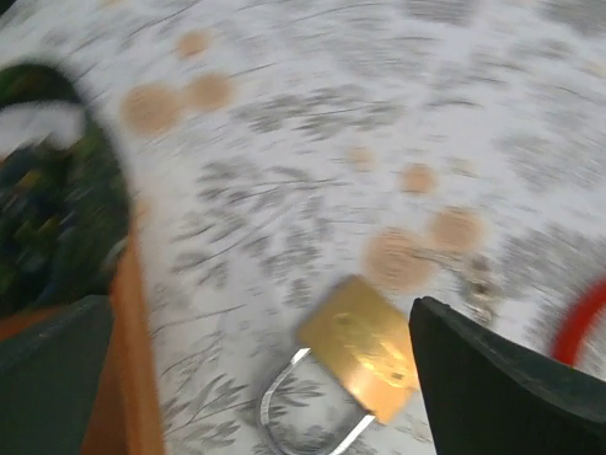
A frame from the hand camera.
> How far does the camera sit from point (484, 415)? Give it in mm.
It's roughly 102 mm from the lens.
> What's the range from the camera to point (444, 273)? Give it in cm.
It's 31 cm away.
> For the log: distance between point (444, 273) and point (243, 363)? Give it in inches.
5 in
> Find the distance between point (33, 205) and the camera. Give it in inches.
Looks like 9 in.
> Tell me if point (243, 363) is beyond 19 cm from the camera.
yes
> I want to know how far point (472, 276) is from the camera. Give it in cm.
Roughly 31 cm.
